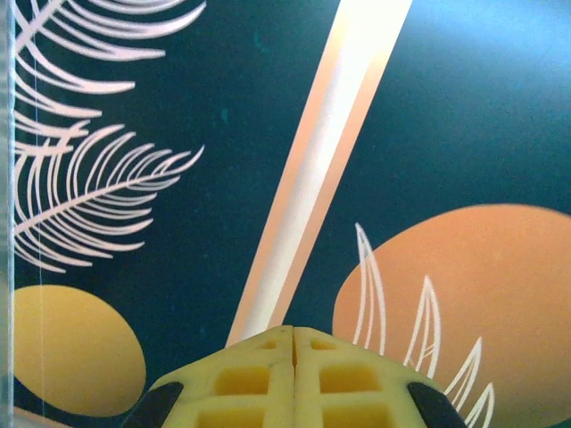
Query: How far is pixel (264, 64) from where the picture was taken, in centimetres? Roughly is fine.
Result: approximately 24 centimetres
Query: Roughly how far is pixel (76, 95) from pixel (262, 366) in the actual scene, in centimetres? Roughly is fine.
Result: approximately 28 centimetres
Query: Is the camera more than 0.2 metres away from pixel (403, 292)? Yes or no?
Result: yes
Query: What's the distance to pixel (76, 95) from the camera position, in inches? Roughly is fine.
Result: approximately 10 inches
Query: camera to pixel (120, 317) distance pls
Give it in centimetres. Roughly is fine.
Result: approximately 34 centimetres
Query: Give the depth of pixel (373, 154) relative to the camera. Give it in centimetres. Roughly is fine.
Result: approximately 25 centimetres
